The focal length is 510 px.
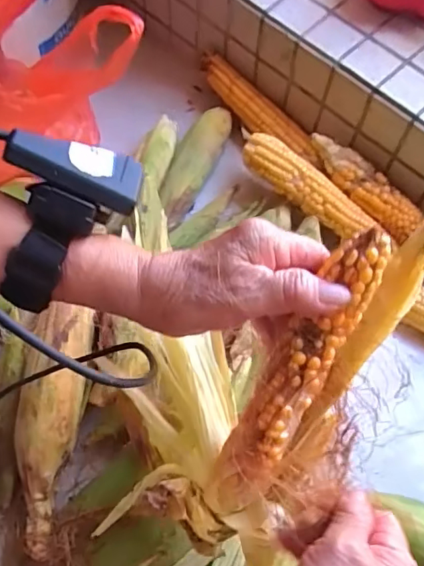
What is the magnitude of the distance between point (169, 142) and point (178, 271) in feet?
1.307

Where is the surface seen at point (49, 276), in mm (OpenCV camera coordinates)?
(-86, -3, 266)

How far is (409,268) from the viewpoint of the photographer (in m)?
0.298

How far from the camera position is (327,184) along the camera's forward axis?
0.581m

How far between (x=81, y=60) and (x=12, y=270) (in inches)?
14.63

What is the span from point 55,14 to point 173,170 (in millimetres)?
253

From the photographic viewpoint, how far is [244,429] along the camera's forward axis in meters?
0.318

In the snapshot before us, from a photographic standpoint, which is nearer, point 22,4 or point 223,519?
point 223,519

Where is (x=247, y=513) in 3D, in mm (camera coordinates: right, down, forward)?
(26, 173, 359)

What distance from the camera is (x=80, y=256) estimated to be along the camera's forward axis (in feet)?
0.885

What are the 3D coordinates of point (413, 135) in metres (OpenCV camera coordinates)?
(0.198, -0.141, 0.547)

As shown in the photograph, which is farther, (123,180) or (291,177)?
(291,177)

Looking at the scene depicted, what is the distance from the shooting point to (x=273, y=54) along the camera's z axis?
2.062 feet

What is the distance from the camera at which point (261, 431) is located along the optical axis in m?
0.310

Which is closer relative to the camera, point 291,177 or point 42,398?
point 42,398

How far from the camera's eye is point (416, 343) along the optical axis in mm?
574

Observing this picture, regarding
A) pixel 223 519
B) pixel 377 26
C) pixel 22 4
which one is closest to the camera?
pixel 223 519

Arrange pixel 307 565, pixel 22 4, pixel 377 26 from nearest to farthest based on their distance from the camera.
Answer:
pixel 307 565 → pixel 22 4 → pixel 377 26

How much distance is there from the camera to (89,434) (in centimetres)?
47.5

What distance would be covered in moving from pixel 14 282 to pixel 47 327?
20.7cm

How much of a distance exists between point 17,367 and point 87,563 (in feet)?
0.606

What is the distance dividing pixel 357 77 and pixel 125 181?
14.70 inches

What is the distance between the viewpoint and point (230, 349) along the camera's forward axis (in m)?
0.508
